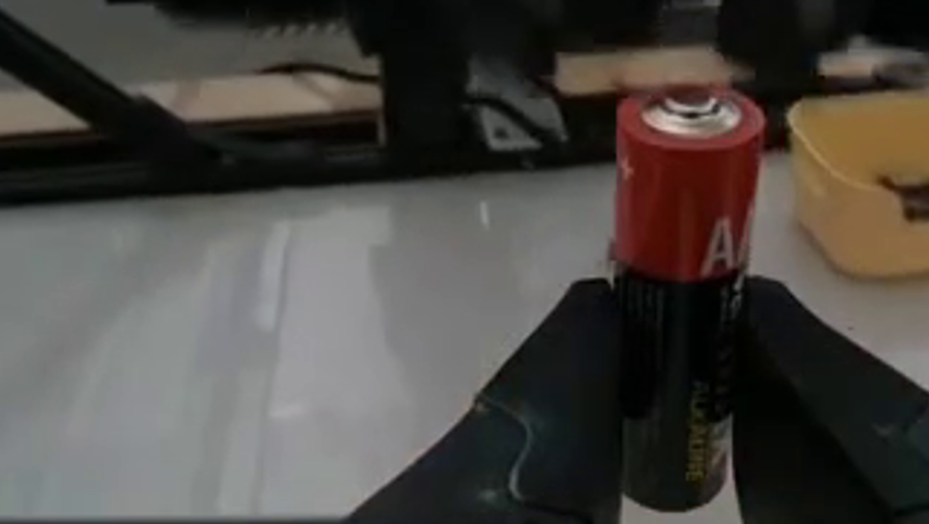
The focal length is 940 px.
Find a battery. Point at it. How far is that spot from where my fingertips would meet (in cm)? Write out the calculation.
Where the fingertips would meet: pixel (670, 321), depth ≈ 10.9 cm
Battery: pixel (690, 131), depth ≈ 9.3 cm
Forward = object depth - fingertip depth = 9.3 - 10.9 = -1.6 cm
Right of the fingertips ≈ 0.0 cm
Down from the fingertips ≈ -2.1 cm
Distance = sqrt(forward^2 + right^2 + down^2) = sqrt((-1.6)^2 + 0.0^2 + (-2.1)^2) = 2.6 cm
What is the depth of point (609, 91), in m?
0.65
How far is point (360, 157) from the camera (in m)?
0.58
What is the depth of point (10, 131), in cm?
60.0
